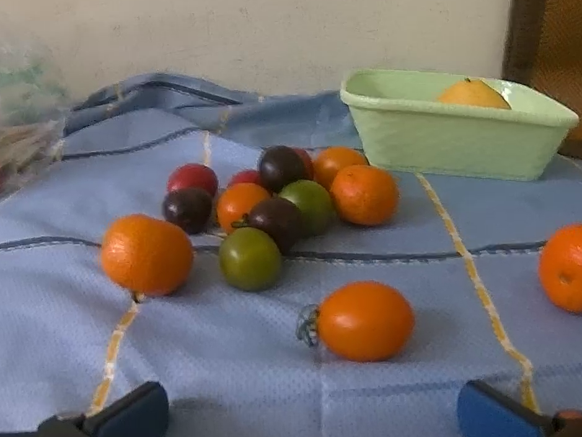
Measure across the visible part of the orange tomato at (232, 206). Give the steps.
True size ≈ 2.8 cm
Opposite edges: (218, 220), (257, 184)
Apparent size = sqrt((257 - 218)^2 + (220 - 184)^2) = 53 px
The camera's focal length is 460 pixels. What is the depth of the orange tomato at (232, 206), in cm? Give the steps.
Distance from the camera = focal length * true size / apparent size = 460 * 2.8 / 53 = 24.3 cm
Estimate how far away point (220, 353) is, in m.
0.17
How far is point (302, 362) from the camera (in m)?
0.17
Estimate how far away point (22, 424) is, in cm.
13.7
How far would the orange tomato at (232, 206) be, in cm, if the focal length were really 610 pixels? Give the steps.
Distance from the camera = focal length * true size / apparent size = 610 * 2.8 / 53 = 32.2 cm
